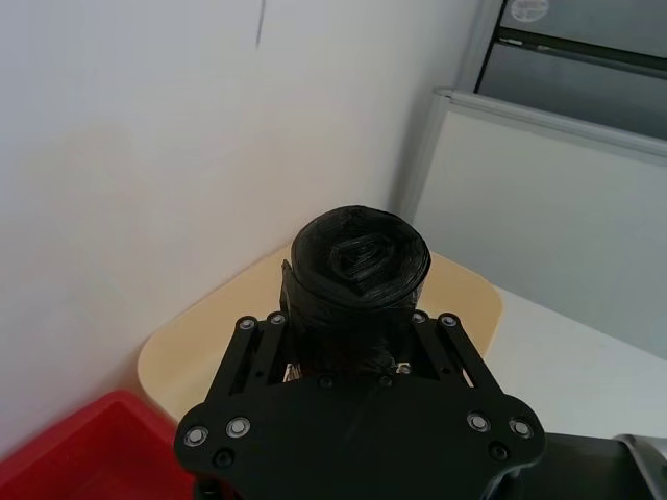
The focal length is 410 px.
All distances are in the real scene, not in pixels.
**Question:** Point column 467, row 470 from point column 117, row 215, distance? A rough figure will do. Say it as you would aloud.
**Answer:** eleven inches

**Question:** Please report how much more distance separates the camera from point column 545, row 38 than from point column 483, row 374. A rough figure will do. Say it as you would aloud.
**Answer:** twenty-five inches

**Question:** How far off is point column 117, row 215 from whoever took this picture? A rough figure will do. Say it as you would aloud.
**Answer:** eleven inches

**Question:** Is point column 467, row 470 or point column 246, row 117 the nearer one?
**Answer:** point column 467, row 470

